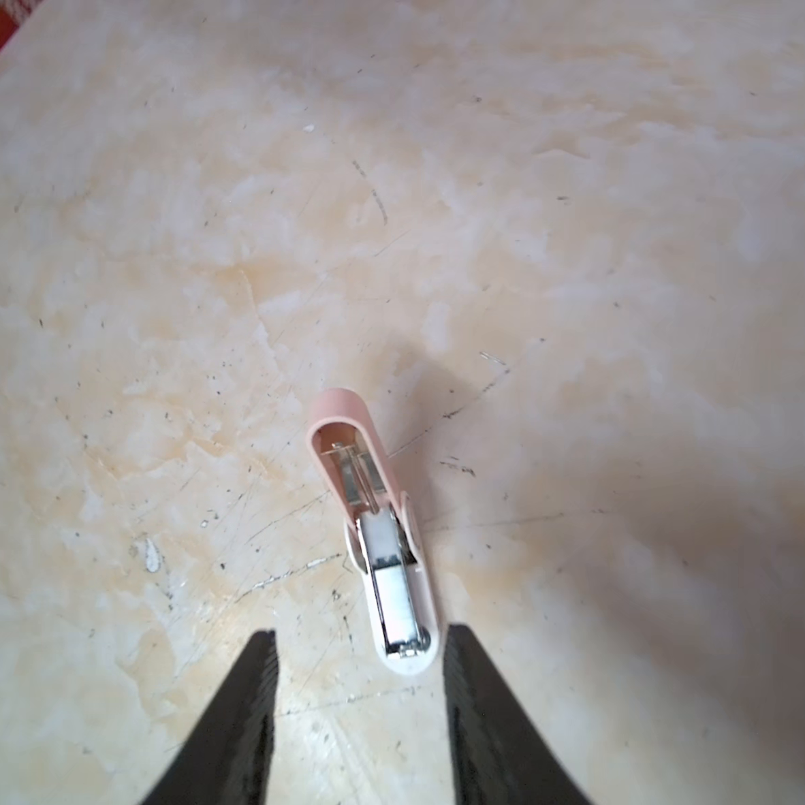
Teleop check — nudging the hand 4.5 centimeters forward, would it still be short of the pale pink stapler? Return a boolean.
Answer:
True
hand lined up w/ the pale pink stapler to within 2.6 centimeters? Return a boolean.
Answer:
False
